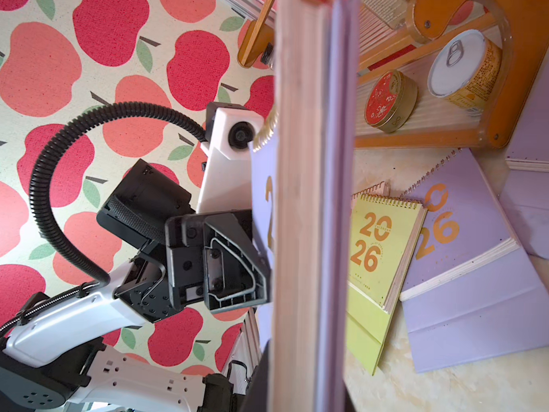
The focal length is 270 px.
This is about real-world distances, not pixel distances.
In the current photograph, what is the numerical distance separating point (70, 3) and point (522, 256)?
902 mm

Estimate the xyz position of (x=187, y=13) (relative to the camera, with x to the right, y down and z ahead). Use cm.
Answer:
(-21.3, -44.6, 68.2)

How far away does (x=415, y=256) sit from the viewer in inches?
13.18

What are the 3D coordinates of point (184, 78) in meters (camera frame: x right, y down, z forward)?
(-0.227, -0.305, 0.707)

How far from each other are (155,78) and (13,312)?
65.6 cm

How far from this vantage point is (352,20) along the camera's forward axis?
4.6cm

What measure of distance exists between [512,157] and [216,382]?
570 mm

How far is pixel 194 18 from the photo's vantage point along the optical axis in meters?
0.688

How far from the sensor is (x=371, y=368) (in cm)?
33.9

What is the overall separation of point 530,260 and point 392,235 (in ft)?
0.514

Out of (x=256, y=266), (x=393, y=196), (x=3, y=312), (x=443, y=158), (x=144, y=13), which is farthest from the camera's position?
(x=3, y=312)

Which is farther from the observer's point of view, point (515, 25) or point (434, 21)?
point (515, 25)

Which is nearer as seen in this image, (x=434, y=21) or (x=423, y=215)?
(x=434, y=21)

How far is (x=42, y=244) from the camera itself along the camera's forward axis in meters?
0.713

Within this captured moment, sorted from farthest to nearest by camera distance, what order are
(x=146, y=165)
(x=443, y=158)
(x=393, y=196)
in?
1. (x=393, y=196)
2. (x=443, y=158)
3. (x=146, y=165)

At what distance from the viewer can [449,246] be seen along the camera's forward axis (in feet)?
0.962

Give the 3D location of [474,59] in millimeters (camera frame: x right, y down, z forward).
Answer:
(229, -156, 287)

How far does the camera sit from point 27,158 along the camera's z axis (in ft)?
2.174

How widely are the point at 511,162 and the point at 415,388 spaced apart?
0.815ft

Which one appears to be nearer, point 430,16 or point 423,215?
point 430,16

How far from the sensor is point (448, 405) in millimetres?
252

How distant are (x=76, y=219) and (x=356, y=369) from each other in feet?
2.367

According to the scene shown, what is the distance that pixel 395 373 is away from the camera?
1.044ft
